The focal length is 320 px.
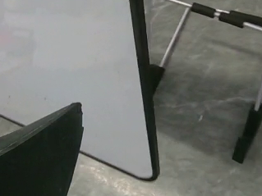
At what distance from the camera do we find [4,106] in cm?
35.4

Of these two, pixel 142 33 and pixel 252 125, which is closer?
pixel 142 33

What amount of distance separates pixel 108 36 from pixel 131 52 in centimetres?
1.7

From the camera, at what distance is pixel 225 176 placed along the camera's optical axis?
0.377 meters

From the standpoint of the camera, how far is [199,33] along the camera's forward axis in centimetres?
43.3

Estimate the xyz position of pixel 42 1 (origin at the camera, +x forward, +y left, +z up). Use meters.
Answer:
(0.201, 0.053, 0.058)

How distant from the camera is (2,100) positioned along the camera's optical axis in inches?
13.65

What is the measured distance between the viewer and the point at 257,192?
355 millimetres

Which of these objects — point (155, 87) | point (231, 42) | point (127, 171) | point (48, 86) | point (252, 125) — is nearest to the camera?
point (48, 86)

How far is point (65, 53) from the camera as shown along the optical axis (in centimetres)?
22.7

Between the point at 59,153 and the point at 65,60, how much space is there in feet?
0.371

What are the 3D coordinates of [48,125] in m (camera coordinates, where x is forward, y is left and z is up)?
(0.122, 0.029, -0.010)

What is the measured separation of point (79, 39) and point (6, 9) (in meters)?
0.061

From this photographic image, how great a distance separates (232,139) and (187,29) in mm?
166

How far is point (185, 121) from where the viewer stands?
418 mm

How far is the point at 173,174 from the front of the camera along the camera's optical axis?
1.352 ft

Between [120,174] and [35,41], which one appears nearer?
[35,41]

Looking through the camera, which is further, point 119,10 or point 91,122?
point 91,122

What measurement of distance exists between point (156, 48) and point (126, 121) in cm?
23.9

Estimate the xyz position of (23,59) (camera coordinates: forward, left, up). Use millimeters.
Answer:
(266, 82, 31)

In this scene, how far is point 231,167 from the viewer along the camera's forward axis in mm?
376

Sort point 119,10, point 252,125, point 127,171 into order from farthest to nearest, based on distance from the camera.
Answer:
point 252,125 > point 127,171 > point 119,10

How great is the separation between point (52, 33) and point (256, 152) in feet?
0.876
